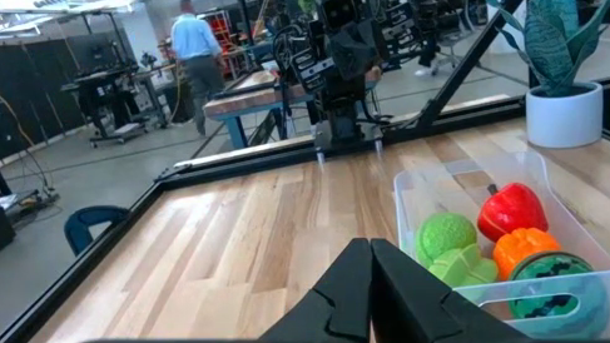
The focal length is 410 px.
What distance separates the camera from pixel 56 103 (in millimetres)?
4598

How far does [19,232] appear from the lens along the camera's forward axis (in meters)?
3.384

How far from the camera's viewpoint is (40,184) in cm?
401.5

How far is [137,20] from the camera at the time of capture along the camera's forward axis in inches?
181.14

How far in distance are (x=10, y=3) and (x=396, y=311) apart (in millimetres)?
5310

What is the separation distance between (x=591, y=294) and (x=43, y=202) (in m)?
4.298

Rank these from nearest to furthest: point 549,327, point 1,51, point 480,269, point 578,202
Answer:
point 549,327 → point 480,269 → point 578,202 → point 1,51

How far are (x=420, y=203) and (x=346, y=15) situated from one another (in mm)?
285

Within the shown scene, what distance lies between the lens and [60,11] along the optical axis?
4.372 m

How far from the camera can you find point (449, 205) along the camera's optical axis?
47.9 cm

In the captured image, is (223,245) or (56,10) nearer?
(223,245)

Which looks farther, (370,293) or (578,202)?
(578,202)

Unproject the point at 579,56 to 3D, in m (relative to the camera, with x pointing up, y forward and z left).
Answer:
(0.153, 0.514, -0.365)

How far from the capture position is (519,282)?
24.9 centimetres

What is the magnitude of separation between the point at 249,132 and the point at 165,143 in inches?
103.65

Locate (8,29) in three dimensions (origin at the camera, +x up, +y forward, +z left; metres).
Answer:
(1.377, 4.230, 2.876)

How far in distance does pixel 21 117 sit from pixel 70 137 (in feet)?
2.455

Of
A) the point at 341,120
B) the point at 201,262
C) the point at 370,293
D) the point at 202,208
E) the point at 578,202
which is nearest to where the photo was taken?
the point at 370,293

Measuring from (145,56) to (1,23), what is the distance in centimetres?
127.6

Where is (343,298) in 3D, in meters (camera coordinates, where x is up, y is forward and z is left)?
(-0.022, 0.070, -0.007)

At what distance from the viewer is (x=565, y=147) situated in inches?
21.39

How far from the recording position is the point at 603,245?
0.343 metres

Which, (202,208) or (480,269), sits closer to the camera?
(480,269)
